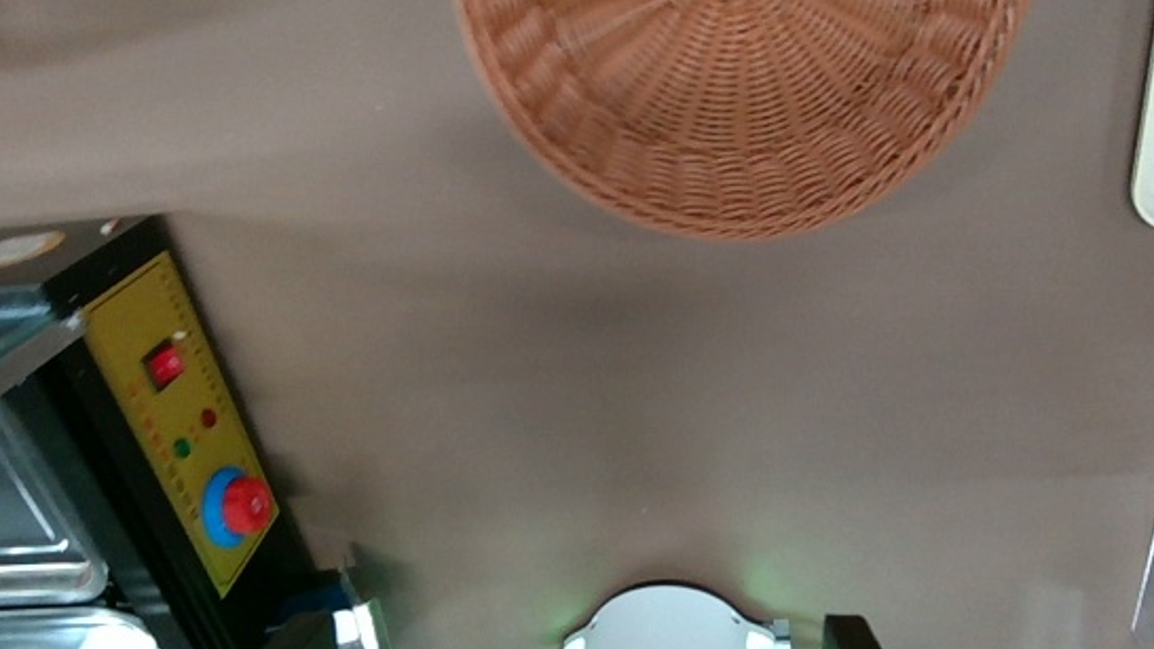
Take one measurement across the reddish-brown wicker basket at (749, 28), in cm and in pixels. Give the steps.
True size: about 28.2 cm
Edges: (468, 42), (1011, 42)
Size in the image = 1011 - 468 = 543 px
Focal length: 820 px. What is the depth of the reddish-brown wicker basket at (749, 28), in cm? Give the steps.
Depth = focal length * true size / size in the image = 820 * 28.2 / 543 = 42.6 cm
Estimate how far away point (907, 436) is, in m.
0.612
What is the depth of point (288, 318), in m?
0.592
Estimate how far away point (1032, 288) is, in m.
0.547
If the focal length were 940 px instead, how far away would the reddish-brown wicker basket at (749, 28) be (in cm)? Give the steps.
Depth = focal length * true size / size in the image = 940 * 28.2 / 543 = 48.8 cm
